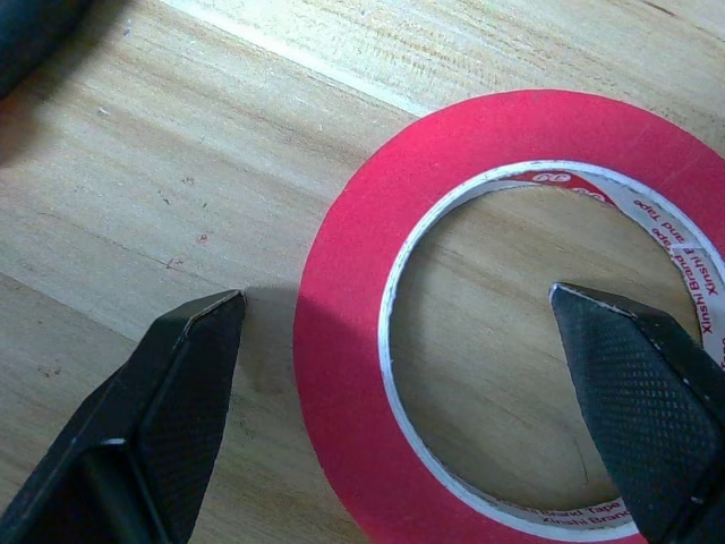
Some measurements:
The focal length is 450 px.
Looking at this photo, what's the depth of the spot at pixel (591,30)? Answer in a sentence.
It's about 12.5 centimetres away.
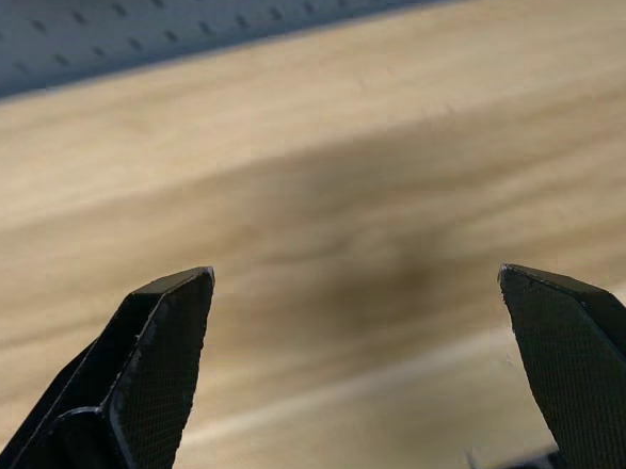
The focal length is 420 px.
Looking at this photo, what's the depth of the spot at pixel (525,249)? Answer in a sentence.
It's about 22.0 centimetres away.
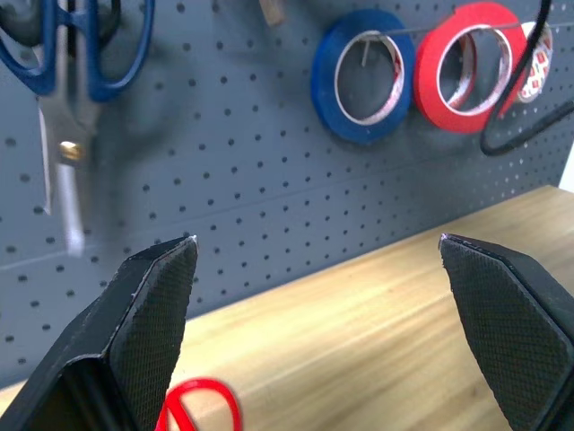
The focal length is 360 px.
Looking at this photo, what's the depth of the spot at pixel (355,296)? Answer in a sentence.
It's about 36.5 centimetres away.
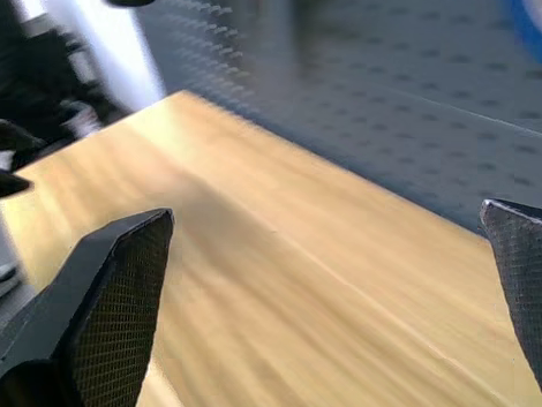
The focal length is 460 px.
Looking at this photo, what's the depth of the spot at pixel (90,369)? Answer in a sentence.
It's about 6.4 centimetres away.
